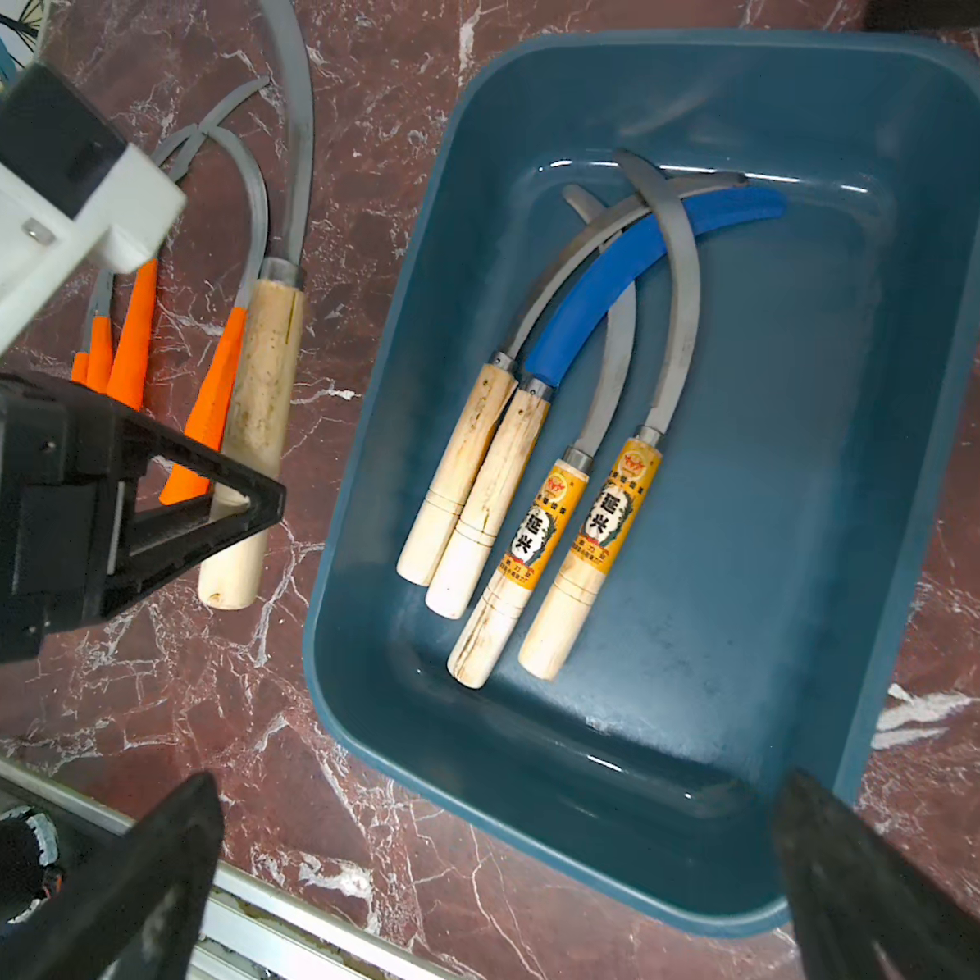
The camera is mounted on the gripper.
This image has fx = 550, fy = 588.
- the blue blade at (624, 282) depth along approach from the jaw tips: 26.7 cm.
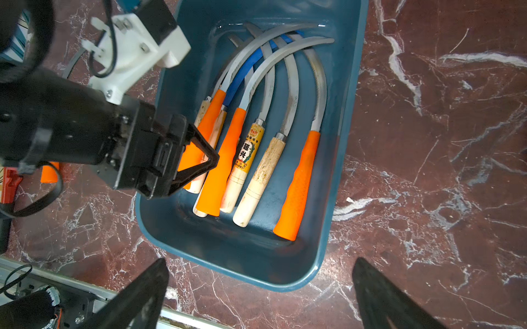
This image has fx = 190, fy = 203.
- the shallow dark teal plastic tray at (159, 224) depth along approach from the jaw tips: 13.4 cm.
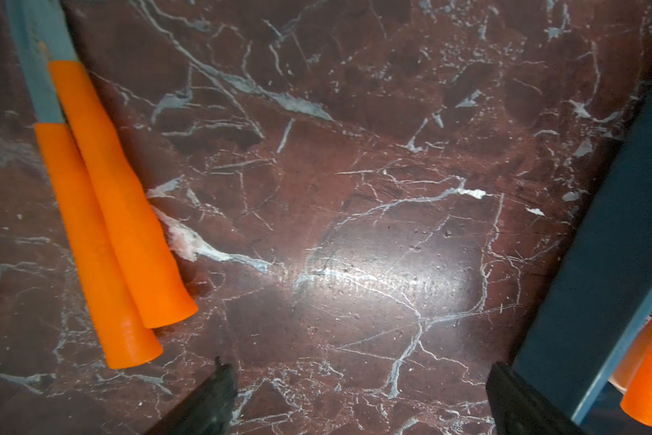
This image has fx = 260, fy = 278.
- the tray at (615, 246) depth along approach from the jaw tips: 7.2 cm.
